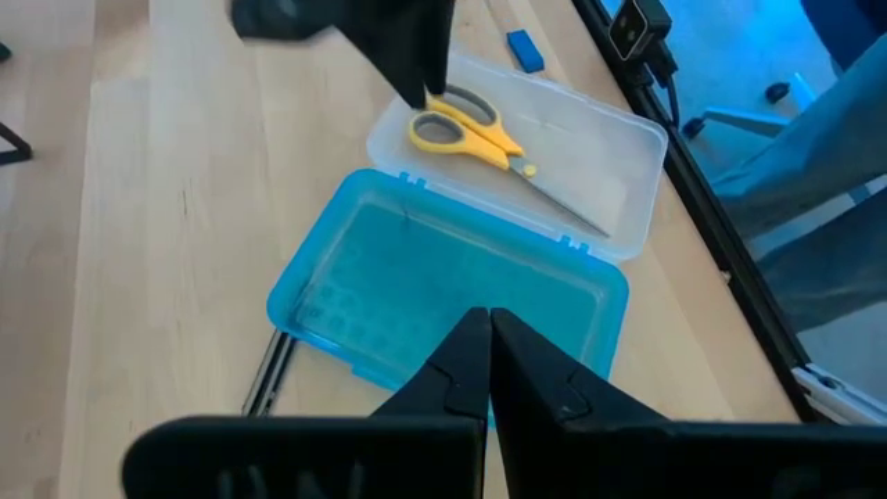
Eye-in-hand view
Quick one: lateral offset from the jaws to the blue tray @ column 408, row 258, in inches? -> left by 1.6
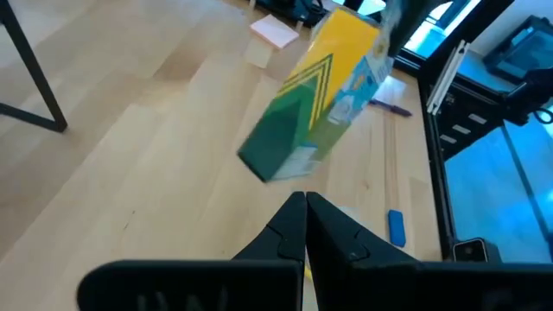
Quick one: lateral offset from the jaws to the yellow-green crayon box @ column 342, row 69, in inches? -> right by 0.9
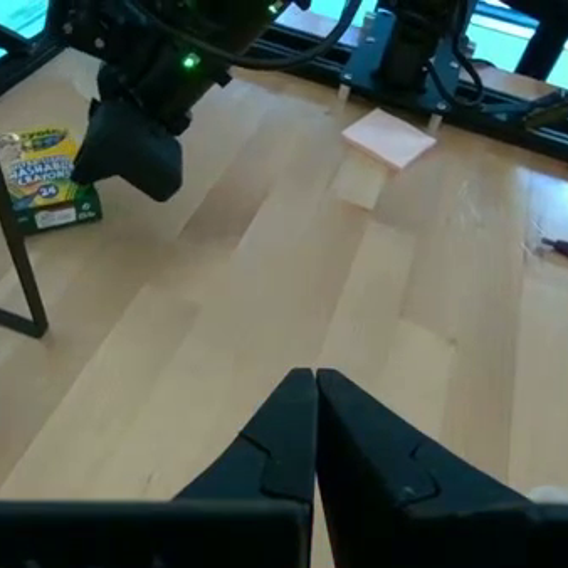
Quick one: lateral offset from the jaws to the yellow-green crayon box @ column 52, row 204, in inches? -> left by 6.8
